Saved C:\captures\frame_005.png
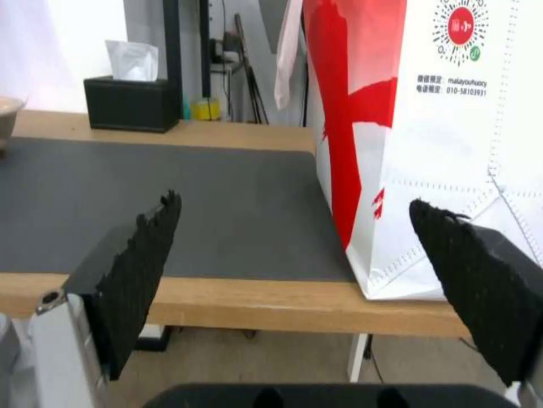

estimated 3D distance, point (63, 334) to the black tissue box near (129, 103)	733 millimeters
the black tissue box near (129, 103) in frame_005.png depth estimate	691 millimeters
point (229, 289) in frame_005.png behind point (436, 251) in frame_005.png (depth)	180 millimeters
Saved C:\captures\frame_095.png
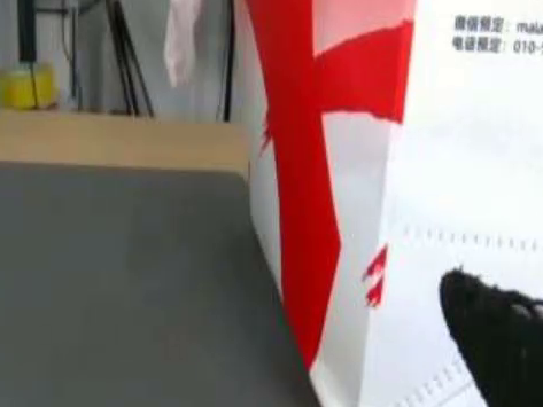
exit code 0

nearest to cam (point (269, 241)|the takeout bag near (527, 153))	the takeout bag near (527, 153)
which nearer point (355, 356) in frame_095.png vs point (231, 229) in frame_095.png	point (355, 356) in frame_095.png
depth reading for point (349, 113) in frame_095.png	257 millimeters
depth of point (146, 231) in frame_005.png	93 millimeters
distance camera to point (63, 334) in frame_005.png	61 millimeters
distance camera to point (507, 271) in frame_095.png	258 millimeters
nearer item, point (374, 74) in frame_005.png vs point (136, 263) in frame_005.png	point (136, 263) in frame_005.png
